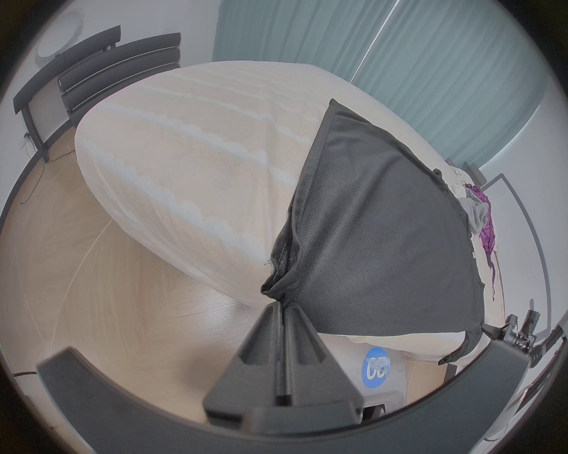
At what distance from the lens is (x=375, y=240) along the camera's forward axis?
0.157 metres

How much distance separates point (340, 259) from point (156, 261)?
564mm

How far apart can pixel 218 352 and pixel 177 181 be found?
1.656 feet

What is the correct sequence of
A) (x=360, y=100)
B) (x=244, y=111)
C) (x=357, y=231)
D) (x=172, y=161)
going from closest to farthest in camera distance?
(x=172, y=161)
(x=357, y=231)
(x=244, y=111)
(x=360, y=100)

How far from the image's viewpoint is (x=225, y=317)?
42.1cm

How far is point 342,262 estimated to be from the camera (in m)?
0.138

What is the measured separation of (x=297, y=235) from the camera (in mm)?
125

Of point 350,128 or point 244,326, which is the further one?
point 244,326

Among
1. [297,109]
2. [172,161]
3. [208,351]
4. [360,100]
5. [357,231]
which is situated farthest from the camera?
[360,100]

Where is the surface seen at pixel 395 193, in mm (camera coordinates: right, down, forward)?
(171, -52, 200)

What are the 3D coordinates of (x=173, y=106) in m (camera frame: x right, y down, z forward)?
(-0.151, -0.164, 0.146)

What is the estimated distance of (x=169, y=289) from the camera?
0.396 metres

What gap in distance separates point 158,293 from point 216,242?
475 mm

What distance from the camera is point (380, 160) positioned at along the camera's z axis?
8.38 inches

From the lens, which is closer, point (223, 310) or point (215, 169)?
point (215, 169)

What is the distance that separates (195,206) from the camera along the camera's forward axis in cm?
11.4

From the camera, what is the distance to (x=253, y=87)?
0.233 metres

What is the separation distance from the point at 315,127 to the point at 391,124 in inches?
22.18

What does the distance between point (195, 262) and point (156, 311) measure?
421 millimetres

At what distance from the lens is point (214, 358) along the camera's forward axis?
13.88 inches

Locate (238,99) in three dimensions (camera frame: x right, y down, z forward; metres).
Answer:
(-0.071, -0.200, 0.192)
